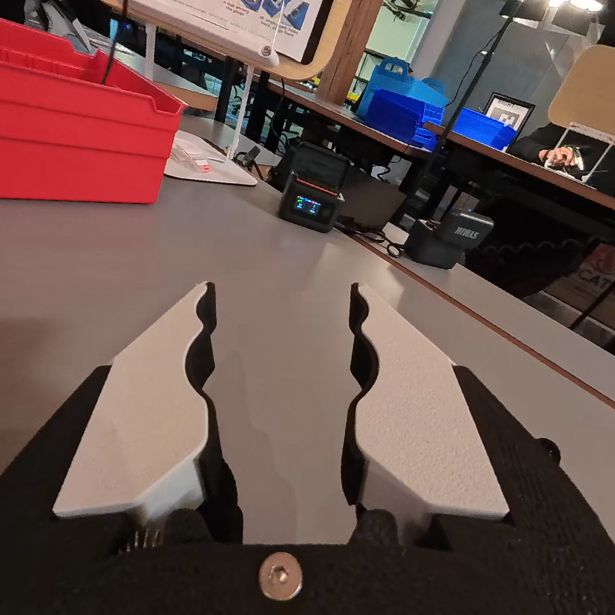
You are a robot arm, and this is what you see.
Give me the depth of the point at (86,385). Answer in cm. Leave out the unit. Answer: 8.3
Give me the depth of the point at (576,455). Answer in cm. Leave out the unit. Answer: 30.1
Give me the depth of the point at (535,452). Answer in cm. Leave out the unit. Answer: 7.3
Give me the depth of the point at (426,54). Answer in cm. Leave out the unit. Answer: 364.8
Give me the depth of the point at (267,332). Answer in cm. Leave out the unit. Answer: 28.2
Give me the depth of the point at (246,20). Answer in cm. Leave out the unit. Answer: 47.5
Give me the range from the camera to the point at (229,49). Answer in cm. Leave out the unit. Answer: 48.6
